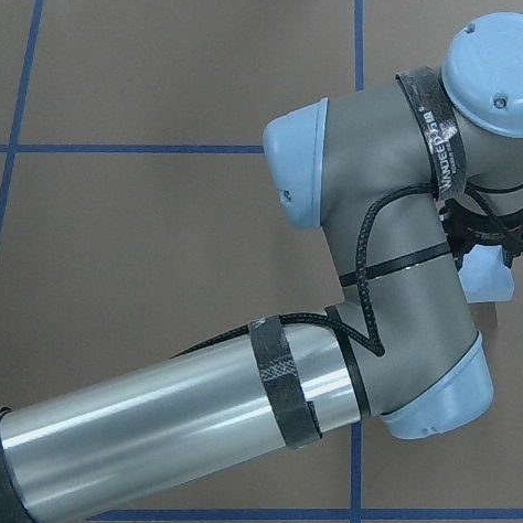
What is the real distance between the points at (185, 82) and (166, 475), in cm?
59.2
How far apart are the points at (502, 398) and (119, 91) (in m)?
0.572
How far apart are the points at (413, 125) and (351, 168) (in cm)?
4.6
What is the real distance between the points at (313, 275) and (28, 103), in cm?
40.4
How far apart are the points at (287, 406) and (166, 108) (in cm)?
56.1
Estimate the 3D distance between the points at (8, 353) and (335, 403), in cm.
50.2
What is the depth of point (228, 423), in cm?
45.1
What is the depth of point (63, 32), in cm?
94.6
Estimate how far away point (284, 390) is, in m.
0.456
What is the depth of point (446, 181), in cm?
48.9
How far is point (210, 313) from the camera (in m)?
0.826
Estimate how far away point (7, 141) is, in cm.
89.6
